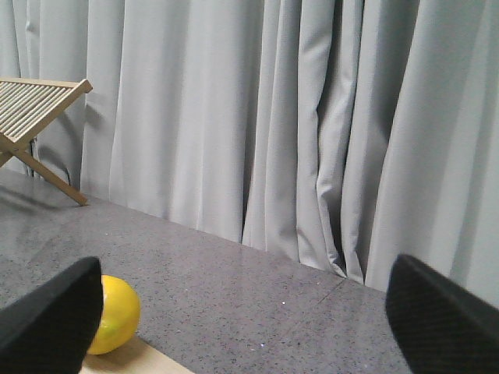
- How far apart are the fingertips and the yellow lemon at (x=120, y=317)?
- 9.7 in
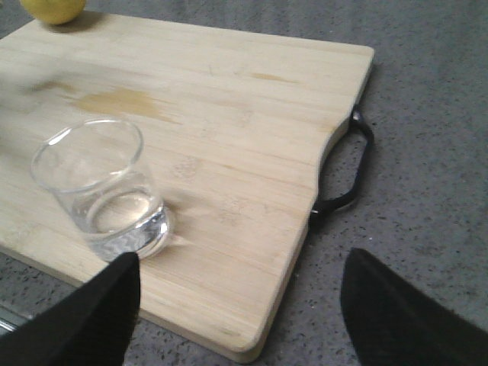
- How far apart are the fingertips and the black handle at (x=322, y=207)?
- 4.3 in
